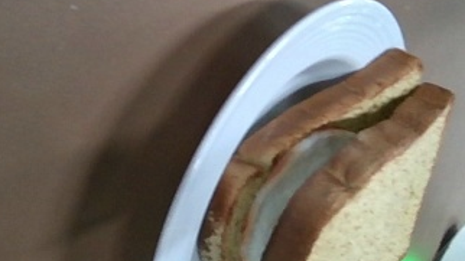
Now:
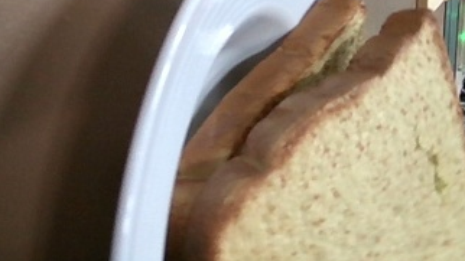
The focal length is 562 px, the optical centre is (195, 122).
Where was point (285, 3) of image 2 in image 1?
[356, 52]
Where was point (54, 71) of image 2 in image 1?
[172, 79]
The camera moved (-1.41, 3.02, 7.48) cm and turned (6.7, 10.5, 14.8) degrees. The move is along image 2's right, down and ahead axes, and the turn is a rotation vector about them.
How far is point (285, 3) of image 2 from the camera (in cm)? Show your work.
Match in image 1: (356, 52)
Lens distortion: small
Without the rotation = (356, 52) rotated by (-6.7, -10.5, -14.8) degrees = (235, 95)
Shift in y = 95 − 3 = 92 px
Pixels from centre = 95 − 122 = -27 px
Depth = (focal length × move down − pixels from centre × move ahead) / shift = (562 × 3.02 − (-27) × 7.48) / 92 = (1697.24 − (-201.96)) / 92 = 1899.2 / 92 = 20.6 cm
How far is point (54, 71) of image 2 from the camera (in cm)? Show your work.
Match in image 1: (172, 79)
Lens distortion: small
Without the rotation = (172, 79) rotated by (-6.7, -10.5, -14.8) degrees = (66, 165)
Shift in y = 165 − 71 = 94 px
Pixels from centre = 165 − 122 = 43 px
Depth = (focal length × move down − pixels from centre × move ahead) / shift = (562 × 3.02 − 43 × 7.48) / 94 = (1697.24 − 321.64) / 94 = 1375.6 / 94 = 14.6 cm
